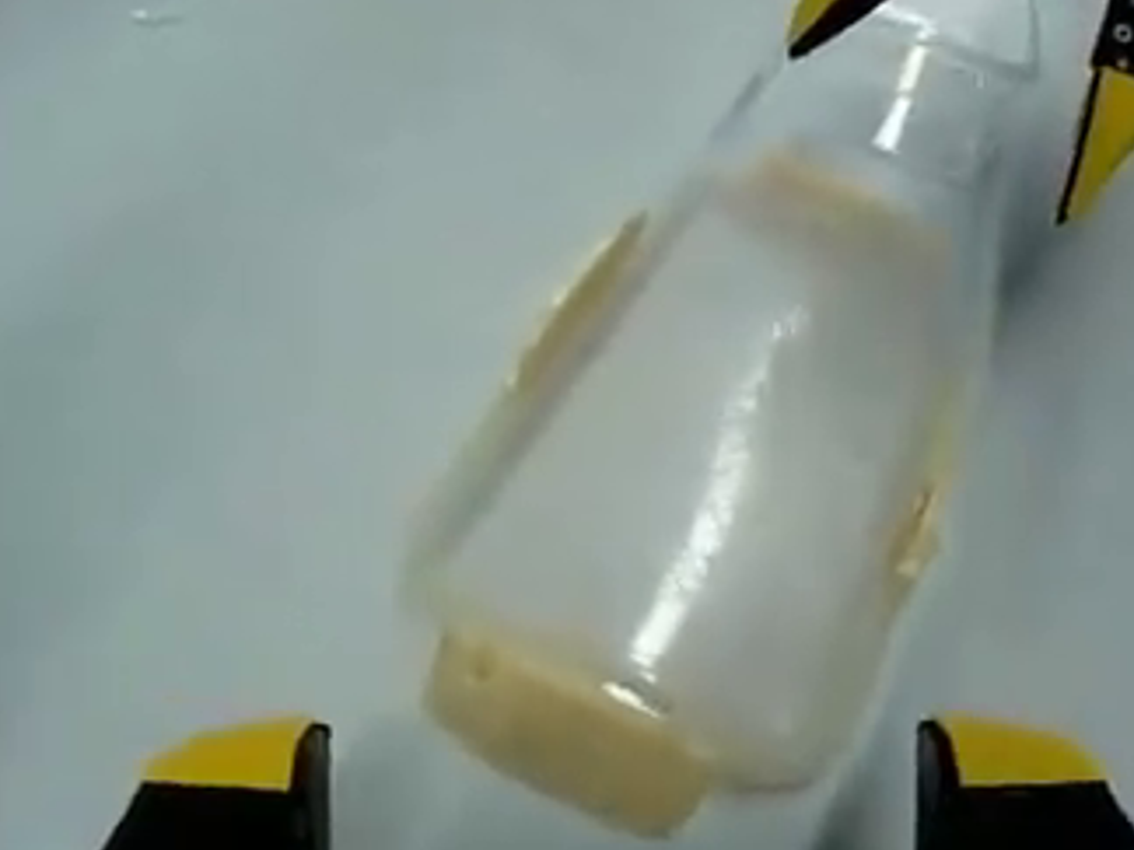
At what distance from the camera does the container near (x=673, y=540) appear? No need to be exact.
Approximately 176 millimeters
Measure the width of the container near (x=673, y=540) from the image. No need to be exact.
Approximately 120 millimeters
